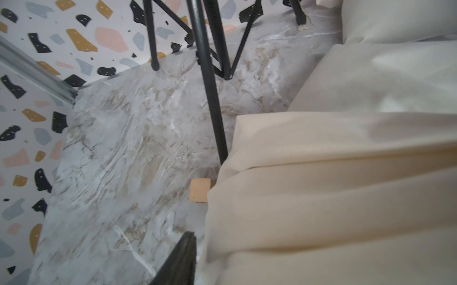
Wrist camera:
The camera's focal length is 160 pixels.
How far to the side of the end effector does the block seen at x=200, y=184 lie (millimeters)? Answer: Left by 36 mm
How far past the fingertips, in the pointing direction, is the block seen at x=200, y=184 (millimeters)? Answer: About 121 mm
